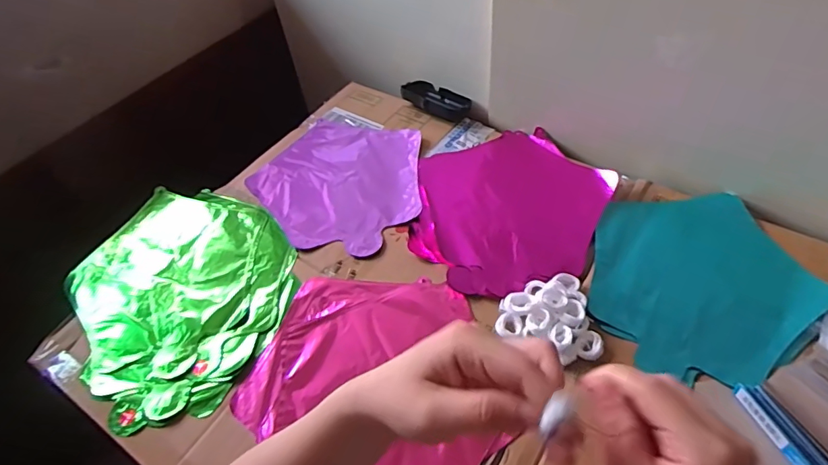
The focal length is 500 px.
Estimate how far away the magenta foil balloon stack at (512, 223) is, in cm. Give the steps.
Endpoints: (419, 183), (617, 183)
Physical span ≈ 24.2 cm
Apparent span = 617 − 419 = 198 px
Distance = focal length × physical span ÷ apparent span = 500 × 24.2 ÷ 198 = 61.1 cm
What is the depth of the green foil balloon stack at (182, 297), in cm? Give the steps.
Endpoints: (160, 187), (160, 426)
Physical span ≈ 27.8 cm
Apparent span = 426 − 187 = 239 px
Distance = focal length × physical span ÷ apparent span = 500 × 27.8 ÷ 239 = 58.2 cm
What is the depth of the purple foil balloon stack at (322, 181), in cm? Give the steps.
Endpoints: (245, 184), (419, 186)
Physical span ≈ 22.9 cm
Apparent span = √((419 − 245)² + (186 − 184)²) = 174 px
Distance = focal length × physical span ÷ apparent span = 500 × 22.9 ÷ 174 = 65.8 cm
